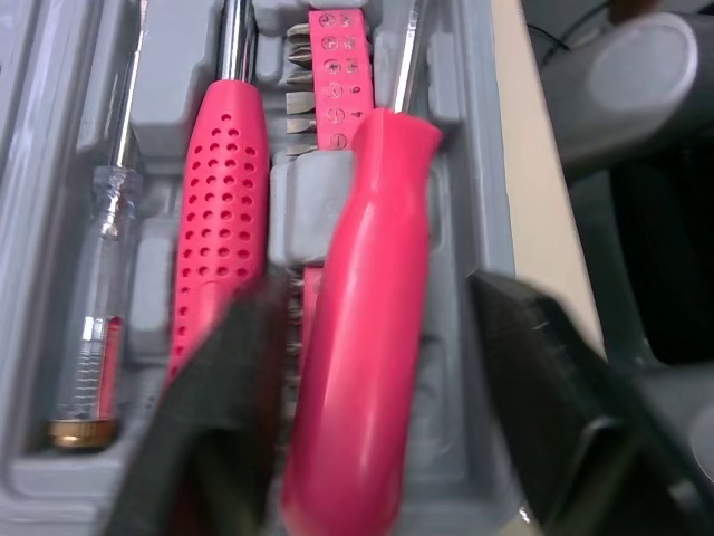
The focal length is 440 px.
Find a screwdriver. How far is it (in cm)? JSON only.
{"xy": [348, 443], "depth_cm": 7.7}
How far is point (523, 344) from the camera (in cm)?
7.4
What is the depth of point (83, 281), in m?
0.107
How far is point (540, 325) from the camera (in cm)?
7.1
